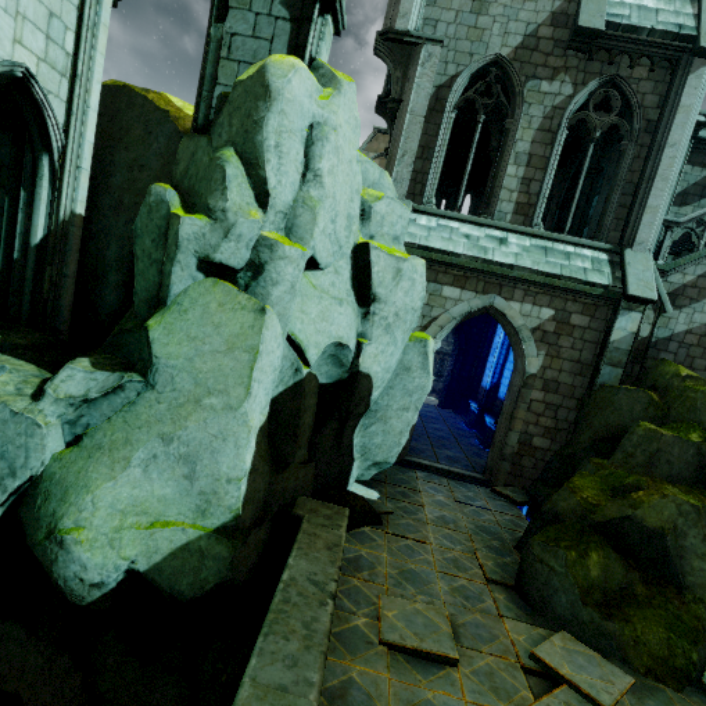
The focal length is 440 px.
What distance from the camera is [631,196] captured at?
1329cm

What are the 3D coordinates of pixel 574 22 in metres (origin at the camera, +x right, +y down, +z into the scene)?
(5.83, -8.69, 12.66)

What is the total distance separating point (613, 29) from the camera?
41.6ft

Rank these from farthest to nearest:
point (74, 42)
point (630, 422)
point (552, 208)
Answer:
point (552, 208)
point (630, 422)
point (74, 42)

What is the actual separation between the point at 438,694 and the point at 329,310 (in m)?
6.02

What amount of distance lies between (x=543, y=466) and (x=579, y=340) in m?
3.80

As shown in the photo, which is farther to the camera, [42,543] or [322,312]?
[322,312]

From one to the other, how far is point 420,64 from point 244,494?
12651 mm

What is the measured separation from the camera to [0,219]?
8.93 metres

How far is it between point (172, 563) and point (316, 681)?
2.68 metres

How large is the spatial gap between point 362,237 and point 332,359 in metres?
2.56

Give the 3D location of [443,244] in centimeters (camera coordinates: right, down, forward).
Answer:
(249, -299, 1281)

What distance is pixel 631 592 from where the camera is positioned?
737 cm

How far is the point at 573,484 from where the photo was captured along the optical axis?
30.8ft

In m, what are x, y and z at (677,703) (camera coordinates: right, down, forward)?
(4.29, 4.67, 5.87)

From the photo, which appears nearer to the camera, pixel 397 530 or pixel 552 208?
pixel 397 530

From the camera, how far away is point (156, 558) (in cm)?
568

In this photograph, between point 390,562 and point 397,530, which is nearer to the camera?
point 390,562

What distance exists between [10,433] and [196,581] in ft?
11.4

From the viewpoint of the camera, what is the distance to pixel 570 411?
13.1 m

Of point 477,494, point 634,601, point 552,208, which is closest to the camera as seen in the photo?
point 634,601

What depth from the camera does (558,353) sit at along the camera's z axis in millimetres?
12997

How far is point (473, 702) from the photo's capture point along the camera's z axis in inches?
203
